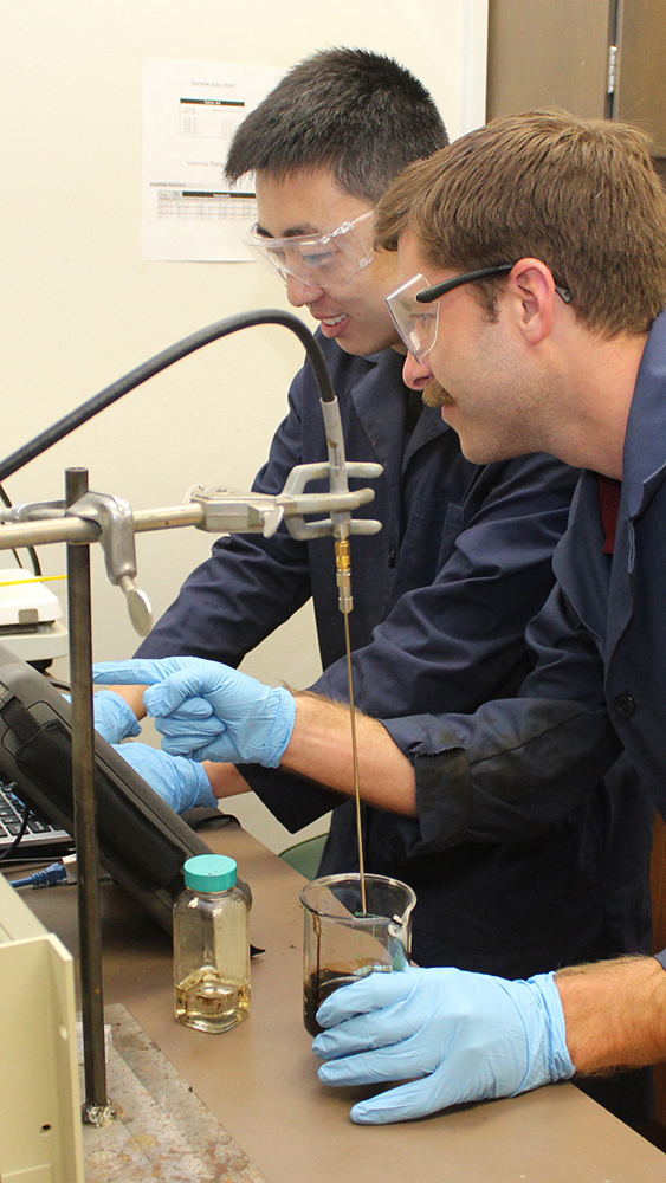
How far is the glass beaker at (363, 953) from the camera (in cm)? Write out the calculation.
Endpoints: (318, 879), (318, 1033)
Actual size: about 13.4 cm
Size in pixels = 1033 - 879 = 154 px
Focal length: about 1020 px
Depth = focal length * actual size / size in pixels = 1020 * 13.4 / 154 = 88.8 cm
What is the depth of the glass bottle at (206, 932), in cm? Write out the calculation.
Endpoints: (209, 853), (214, 1033)
Actual size: about 16.2 cm
Size in pixels = sqrt((214 - 209)^2 + (1033 - 853)^2) = 180 px
Depth = focal length * actual size / size in pixels = 1020 * 16.2 / 180 = 91.8 cm
